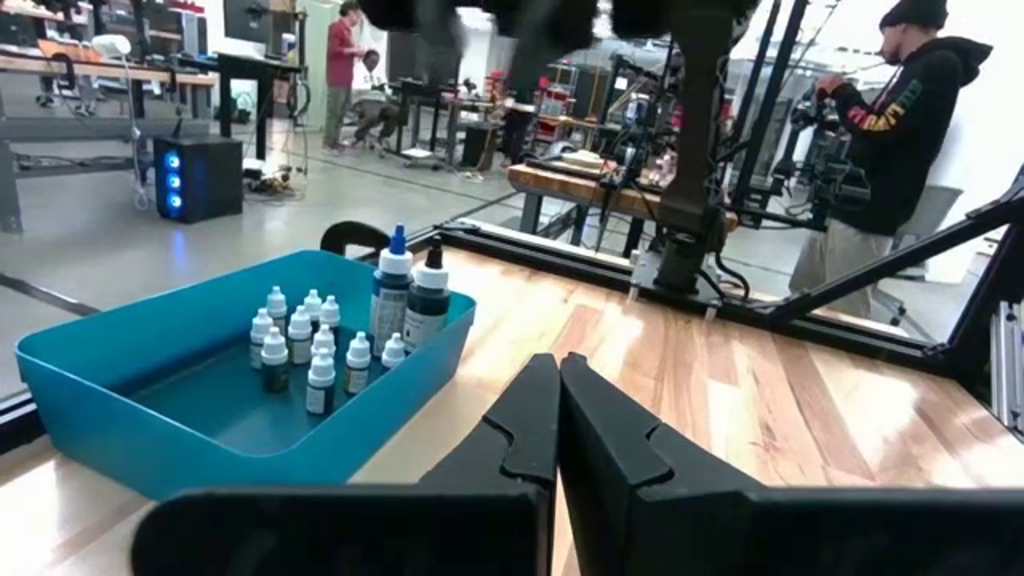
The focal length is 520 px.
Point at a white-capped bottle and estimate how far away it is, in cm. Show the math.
Location: (300, 330)
Opposite edges: (300, 306), (300, 364)
Span in the image = 364 - 306 = 58 px
Physical span ~ 4.8 cm
Depth = focal length * physical span / span in the image = 520 * 4.8 / 58 = 43.0 cm
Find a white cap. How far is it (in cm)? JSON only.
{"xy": [357, 359], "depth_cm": 40.3}
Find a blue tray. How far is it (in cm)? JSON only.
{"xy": [125, 410], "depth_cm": 26.8}
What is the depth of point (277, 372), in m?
0.394
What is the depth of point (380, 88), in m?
4.416
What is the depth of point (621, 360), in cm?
56.6
